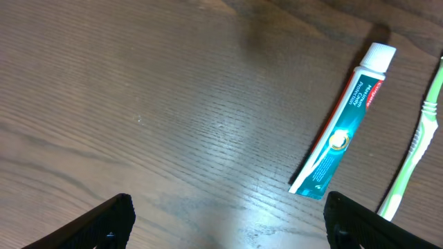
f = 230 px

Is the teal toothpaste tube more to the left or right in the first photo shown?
right
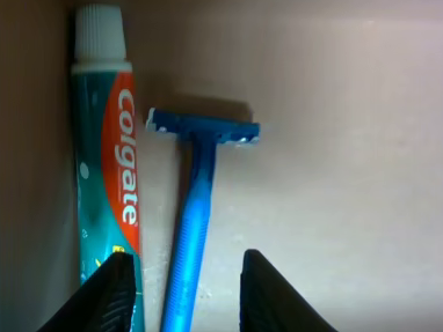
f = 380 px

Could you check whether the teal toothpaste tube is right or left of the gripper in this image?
left
